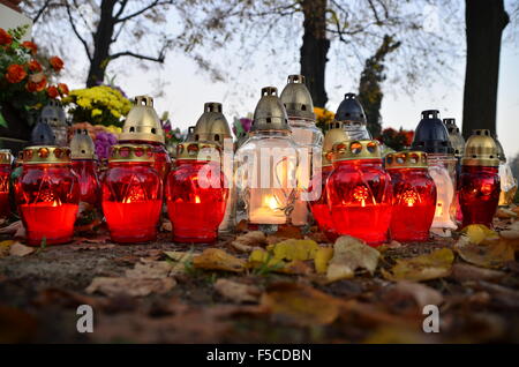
Please tell me the depth of the fallen dry leaf at (130,286) as seen from the camera. I need it in centimetres. Answer: 54.9
Compute the depth of the red glass candle lantern at (321,180) in camera coordinates. I need it in centimetres. Answer: 86.4
How much more depth does the white glass candle lantern at (303,141) have than the gold decorative lantern rim at (46,155) (centimetres)? Answer: 23.8
How far does the gold plastic lantern lid at (142,122) lie from the point of view of this shot (centimetres)? Answer: 81.7
Looking at this photo, is point (39,223) or point (270,114) farther from where the picture was taken? Answer: point (270,114)
Pick the farther one: point (228,294) or point (59,239). Answer: point (59,239)
Checking: how far is the red glass candle lantern at (321,180) from point (39,223) (centimetres)? Answer: 41.6
